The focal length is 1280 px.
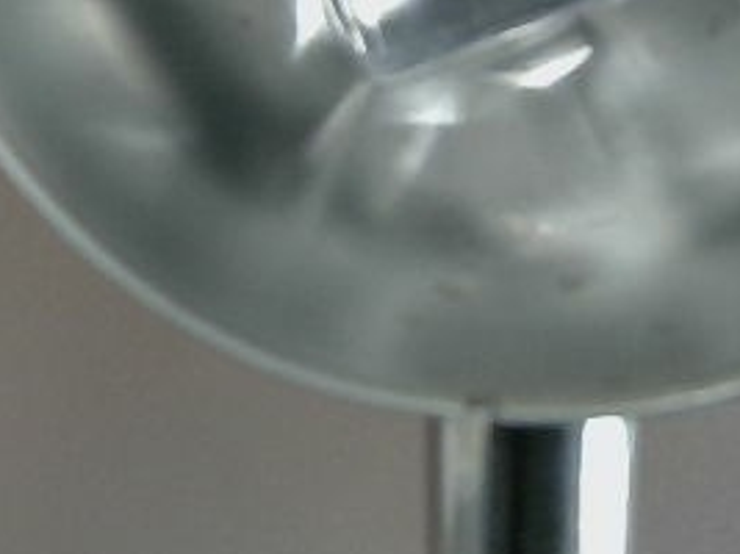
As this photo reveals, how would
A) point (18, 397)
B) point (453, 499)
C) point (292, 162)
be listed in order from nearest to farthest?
point (453, 499), point (292, 162), point (18, 397)

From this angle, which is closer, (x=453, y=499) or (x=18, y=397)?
(x=453, y=499)

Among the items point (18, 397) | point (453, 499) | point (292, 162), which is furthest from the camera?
point (18, 397)

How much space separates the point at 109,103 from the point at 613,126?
40 millimetres

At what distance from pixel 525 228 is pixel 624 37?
23 mm

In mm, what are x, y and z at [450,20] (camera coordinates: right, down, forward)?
(7, -22, 107)

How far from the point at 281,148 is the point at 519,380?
33mm

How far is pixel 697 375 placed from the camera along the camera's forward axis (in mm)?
80

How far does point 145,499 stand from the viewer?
1.235ft

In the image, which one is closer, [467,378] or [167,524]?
[467,378]

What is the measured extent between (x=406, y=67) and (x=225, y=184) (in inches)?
0.77

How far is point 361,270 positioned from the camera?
3.60 inches

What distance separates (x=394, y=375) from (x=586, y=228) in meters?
0.025

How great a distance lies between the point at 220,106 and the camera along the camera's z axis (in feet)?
0.332

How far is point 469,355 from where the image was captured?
0.264ft

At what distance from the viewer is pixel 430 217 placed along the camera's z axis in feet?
0.320

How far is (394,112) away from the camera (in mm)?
104

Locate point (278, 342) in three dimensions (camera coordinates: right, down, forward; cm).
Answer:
(-0.6, 0.4, 8.4)

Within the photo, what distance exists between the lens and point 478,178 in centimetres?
10.1

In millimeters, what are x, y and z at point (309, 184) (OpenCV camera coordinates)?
(-5, -7, 99)

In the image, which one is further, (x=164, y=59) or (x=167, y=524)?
(x=167, y=524)

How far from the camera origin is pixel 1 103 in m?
0.090

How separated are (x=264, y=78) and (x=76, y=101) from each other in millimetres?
16
